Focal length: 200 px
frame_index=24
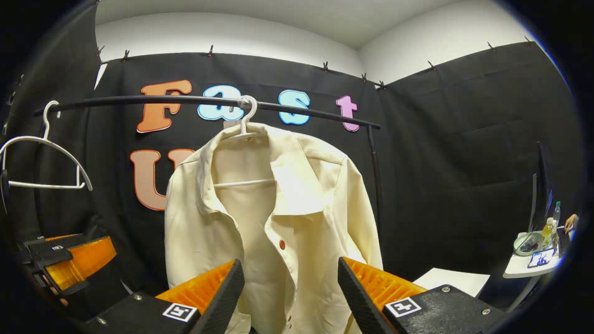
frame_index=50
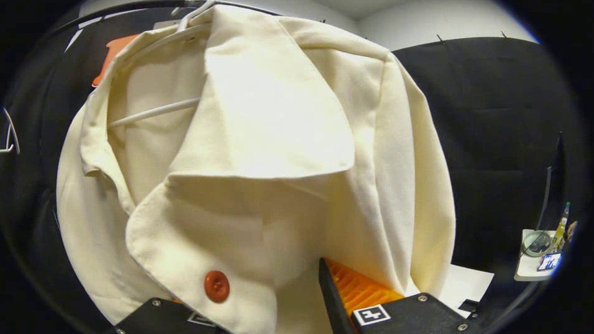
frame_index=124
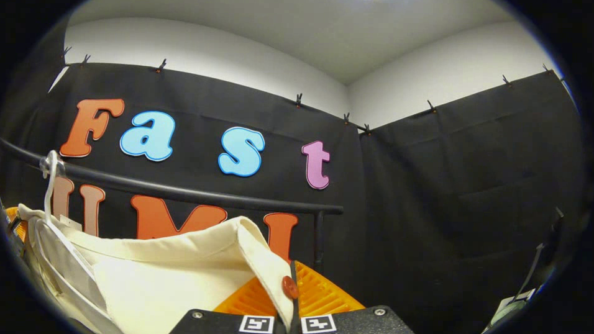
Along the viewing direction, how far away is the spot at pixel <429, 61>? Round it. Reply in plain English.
60 inches or so.

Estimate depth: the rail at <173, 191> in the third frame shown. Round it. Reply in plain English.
About 7 inches.

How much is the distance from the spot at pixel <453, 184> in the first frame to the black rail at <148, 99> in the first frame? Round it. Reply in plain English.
Straight line: 59 inches.

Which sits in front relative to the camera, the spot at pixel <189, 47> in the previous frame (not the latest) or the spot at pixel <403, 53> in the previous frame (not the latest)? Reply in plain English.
Going with the spot at pixel <189, 47> in the previous frame (not the latest).

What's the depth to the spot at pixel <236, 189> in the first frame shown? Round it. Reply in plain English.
Maybe 14 inches.

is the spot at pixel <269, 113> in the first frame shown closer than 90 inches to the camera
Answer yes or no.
Yes.

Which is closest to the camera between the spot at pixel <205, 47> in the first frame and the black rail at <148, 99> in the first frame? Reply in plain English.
Should be the black rail at <148, 99> in the first frame.

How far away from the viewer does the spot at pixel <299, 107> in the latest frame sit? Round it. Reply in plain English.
Close to 44 inches.

